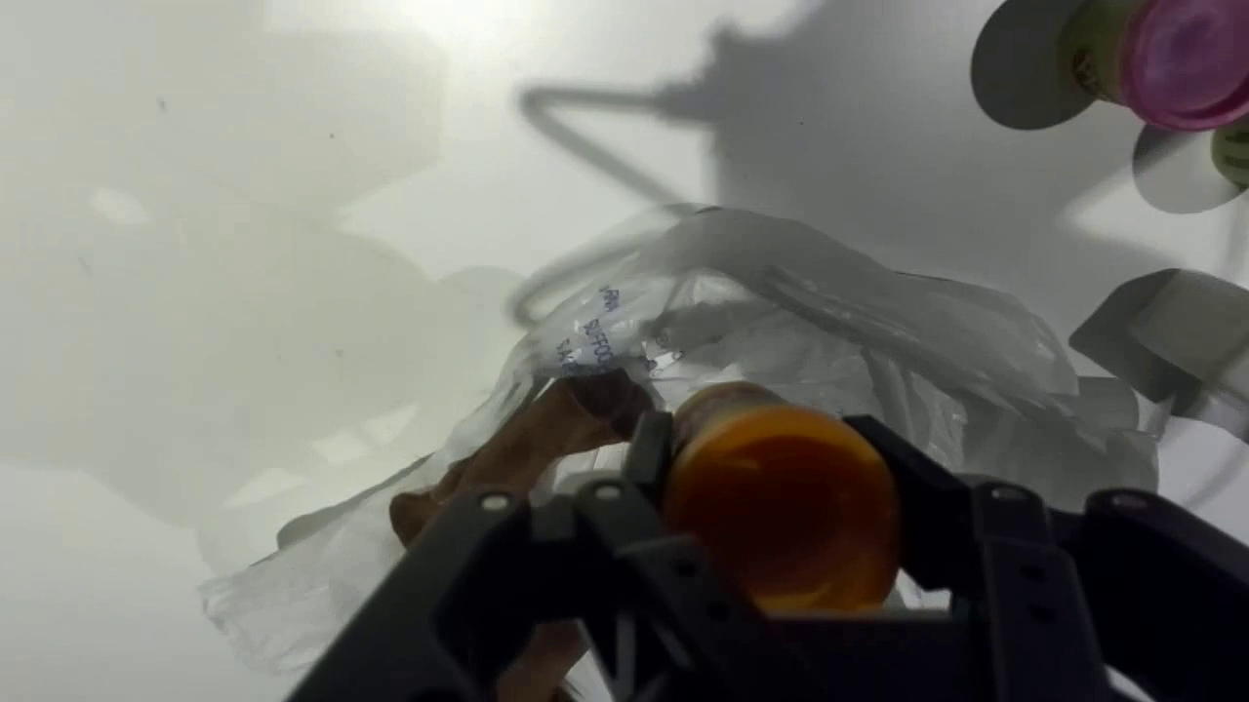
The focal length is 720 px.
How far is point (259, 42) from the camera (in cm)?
27.0
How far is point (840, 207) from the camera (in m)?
0.292
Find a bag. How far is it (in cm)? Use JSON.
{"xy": [731, 233], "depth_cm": 25.2}
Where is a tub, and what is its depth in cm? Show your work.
Location: (780, 498)
Opposite edges: (665, 484), (899, 518)
Size in the image = sqrt((899 - 665)**2 + (518 - 484)**2) = 236 px
Real size ~ 4.7 cm
Depth = focal length * real size / size in the image = 720 * 4.7 / 236 = 14.3 cm
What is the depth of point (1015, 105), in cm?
27.5
